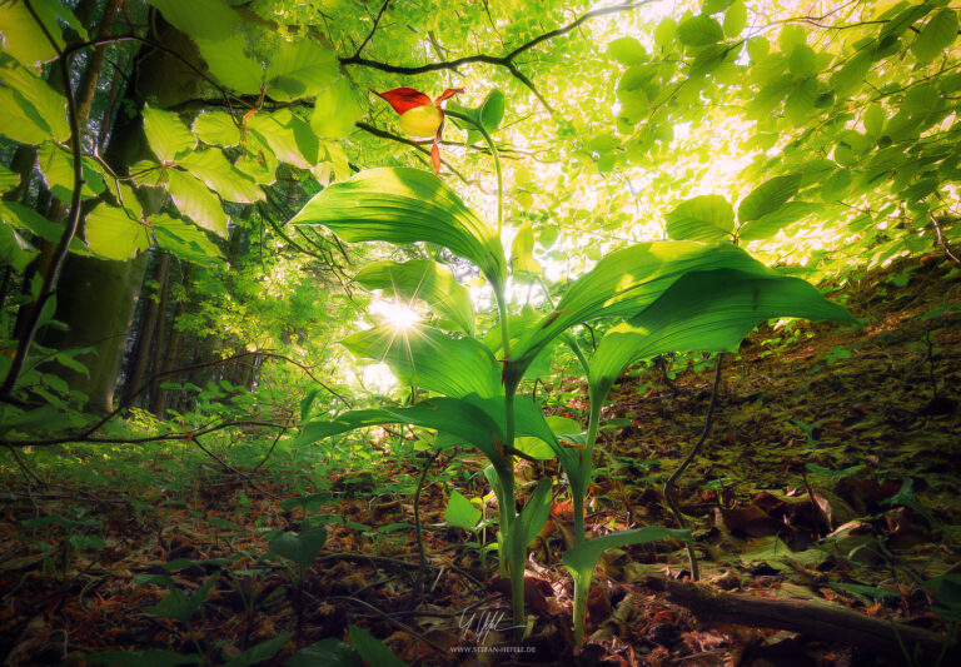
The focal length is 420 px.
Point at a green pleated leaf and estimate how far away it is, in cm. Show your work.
Location: (622, 288)
Opposite edges: (504, 371), (727, 243)
Span in pixels = √((727 - 504)² + (371 - 243)²) = 257 px
Real span ≈ 17.7 cm
Depth = focal length · real span / span in pixels = 420 · 17.7 / 257 = 28.9 cm
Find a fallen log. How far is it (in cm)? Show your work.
Location: (808, 620)
Opposite edges: (643, 582), (959, 652)
Span in pixels = √((959 - 643)² + (652 - 582)²) = 324 px
Real span ≈ 19.5 cm
Depth = focal length · real span / span in pixels = 420 · 19.5 / 324 = 25.3 cm
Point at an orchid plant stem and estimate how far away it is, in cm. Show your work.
Location: (511, 422)
Opposite edges: (473, 118), (518, 632)
Span in pixels = √((518 - 473)² + (632 - 118)²) = 516 px
Real span ≈ 37.0 cm
Depth = focal length · real span / span in pixels = 420 · 37.0 / 516 = 30.1 cm
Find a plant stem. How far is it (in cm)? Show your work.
Location: (687, 462)
Opposite edges: (692, 580), (722, 352)
Span in pixels = √((722 - 692)² + (580 - 352)²) = 230 px
Real span ≈ 19.5 cm
Depth = focal length · real span / span in pixels = 420 · 19.5 / 230 = 35.6 cm
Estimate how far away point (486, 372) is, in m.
0.315
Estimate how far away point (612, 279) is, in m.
0.291
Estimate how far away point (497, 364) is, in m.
0.312
